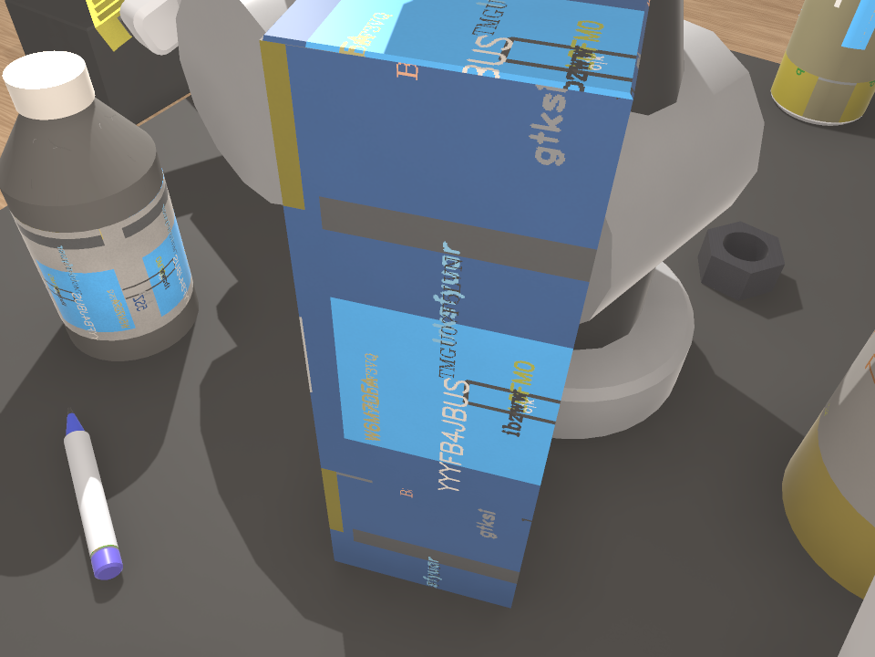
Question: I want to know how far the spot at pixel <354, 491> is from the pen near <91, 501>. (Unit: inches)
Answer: About 4.8 in, straight-line.

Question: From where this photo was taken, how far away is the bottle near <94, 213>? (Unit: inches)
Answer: It's 12.2 in away.

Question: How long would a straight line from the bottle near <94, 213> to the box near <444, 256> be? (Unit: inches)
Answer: Somewhere around 7.8 in.

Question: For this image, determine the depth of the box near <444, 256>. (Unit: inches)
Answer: Depth: 6.8 in.

